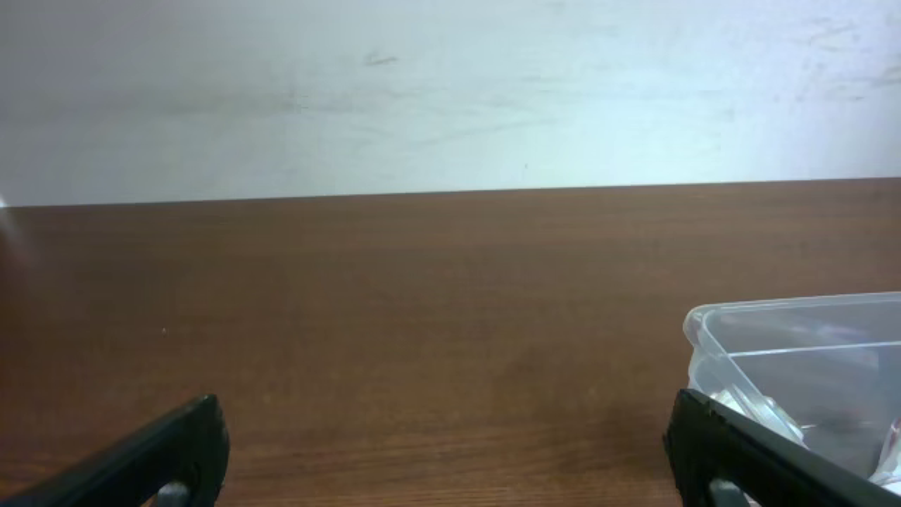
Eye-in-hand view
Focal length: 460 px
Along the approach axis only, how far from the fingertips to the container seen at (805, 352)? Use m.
approximately 0.138 m
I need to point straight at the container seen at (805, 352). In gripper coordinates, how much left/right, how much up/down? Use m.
0.203 m right, then 0.093 m down
